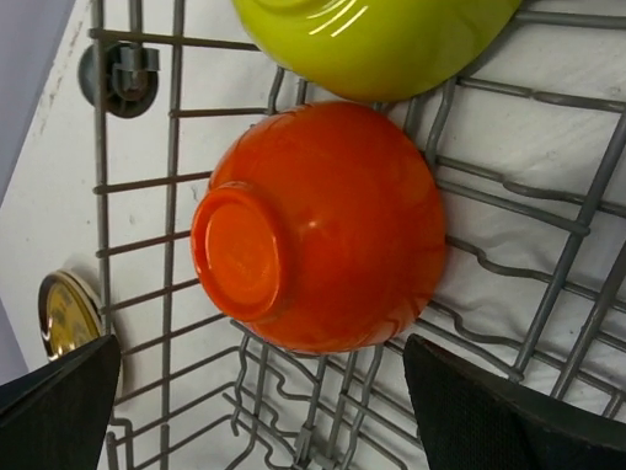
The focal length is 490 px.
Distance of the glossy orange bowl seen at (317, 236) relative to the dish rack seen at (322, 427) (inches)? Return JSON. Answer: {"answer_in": 5.8}
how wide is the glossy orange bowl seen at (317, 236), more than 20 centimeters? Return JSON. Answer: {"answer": false}
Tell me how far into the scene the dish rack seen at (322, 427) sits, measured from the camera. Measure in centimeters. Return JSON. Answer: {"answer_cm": 26.9}
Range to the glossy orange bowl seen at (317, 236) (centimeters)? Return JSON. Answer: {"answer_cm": 16.0}
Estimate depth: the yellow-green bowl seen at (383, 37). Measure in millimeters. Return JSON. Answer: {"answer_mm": 141}
